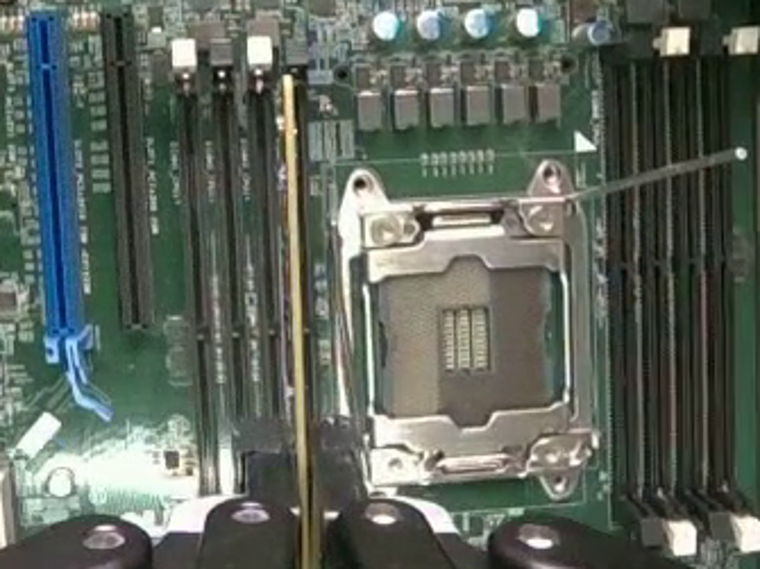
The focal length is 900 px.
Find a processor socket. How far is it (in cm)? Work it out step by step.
Pixel: (470, 307)
Endpoints: (460, 199), (474, 478)
Span in the image = √((474 - 460)² + (478 - 199)²) = 279 px
Actual span ≈ 8.3 cm
Depth = focal length × actual span / span in the image = 900 × 8.3 / 279 = 26.8 cm
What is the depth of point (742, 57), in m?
0.27
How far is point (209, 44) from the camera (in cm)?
25.0
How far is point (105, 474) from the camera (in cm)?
26.3
